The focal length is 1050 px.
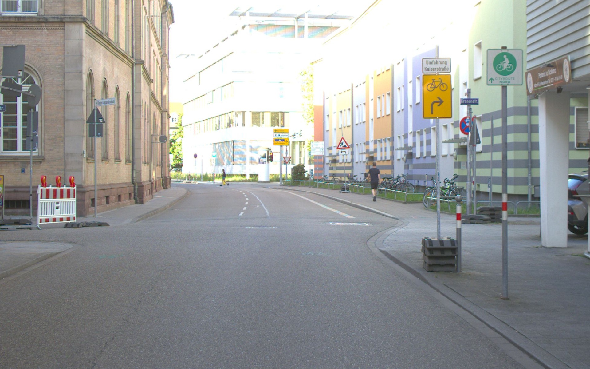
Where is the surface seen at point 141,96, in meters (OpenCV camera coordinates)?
(-6.30, -3.49, 43.76)

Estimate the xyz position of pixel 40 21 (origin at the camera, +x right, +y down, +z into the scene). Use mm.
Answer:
(-7585, -4732, 31560)

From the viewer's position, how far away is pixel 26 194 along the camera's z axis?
3168 cm

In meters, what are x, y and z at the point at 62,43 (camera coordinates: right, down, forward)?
(-6.96, -4.12, 31.76)

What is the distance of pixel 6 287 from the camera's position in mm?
14508

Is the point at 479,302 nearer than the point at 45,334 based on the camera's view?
No

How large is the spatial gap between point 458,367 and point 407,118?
53.0 m

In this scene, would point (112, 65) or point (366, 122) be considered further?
point (366, 122)

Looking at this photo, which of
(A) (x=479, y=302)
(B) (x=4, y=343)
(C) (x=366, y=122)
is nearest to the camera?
(B) (x=4, y=343)

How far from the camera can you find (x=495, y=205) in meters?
34.7

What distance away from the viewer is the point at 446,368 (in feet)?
28.9

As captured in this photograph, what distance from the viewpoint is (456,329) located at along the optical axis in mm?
10822

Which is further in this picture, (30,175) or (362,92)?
(362,92)

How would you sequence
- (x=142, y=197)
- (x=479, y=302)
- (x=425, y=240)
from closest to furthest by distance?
(x=479, y=302) → (x=425, y=240) → (x=142, y=197)

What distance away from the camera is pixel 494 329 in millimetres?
10738

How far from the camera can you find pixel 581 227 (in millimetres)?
23703

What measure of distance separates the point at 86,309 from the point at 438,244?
1109 centimetres

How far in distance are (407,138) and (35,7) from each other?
3292cm

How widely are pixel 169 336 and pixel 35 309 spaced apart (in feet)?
9.84

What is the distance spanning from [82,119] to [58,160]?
4.73 feet

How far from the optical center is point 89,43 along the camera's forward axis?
31.7 m

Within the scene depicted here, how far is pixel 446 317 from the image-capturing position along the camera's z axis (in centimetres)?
1159

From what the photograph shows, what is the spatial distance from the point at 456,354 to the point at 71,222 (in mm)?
19547
